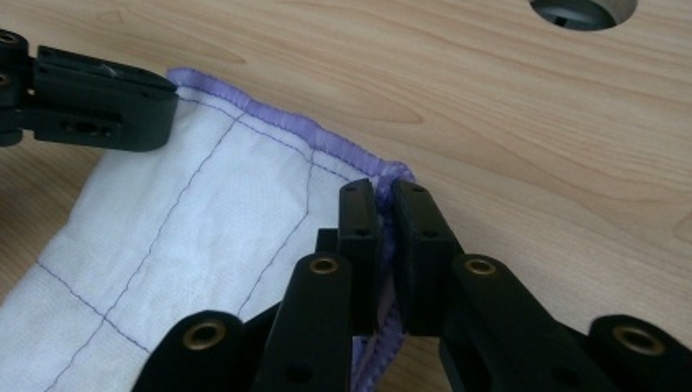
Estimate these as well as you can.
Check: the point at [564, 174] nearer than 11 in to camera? Yes.
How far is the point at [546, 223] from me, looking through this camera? Depth: 5.2 in.
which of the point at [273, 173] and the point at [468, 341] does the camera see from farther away Probably the point at [273, 173].
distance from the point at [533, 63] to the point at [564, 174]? approx 2.3 in
